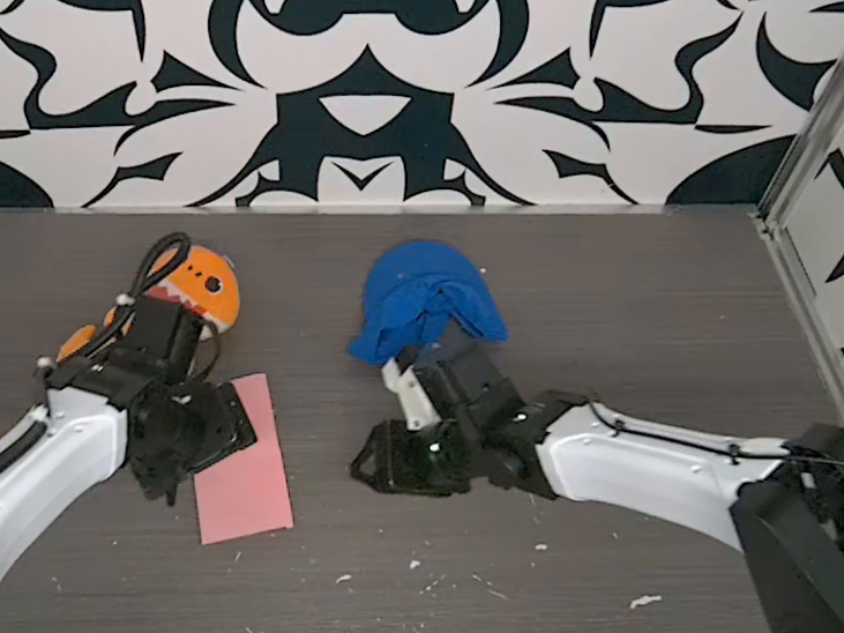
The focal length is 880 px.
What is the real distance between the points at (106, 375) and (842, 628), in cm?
49.3
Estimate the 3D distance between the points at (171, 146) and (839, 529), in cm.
91.7
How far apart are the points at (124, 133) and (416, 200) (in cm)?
42.6
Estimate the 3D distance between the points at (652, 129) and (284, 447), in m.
0.665
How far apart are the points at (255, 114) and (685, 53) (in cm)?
55.4
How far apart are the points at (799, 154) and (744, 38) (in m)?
0.207
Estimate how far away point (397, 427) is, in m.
0.831
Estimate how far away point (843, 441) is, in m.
0.520
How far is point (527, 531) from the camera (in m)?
0.944
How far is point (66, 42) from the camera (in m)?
1.076
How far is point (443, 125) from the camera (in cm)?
118.3
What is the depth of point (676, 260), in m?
1.237
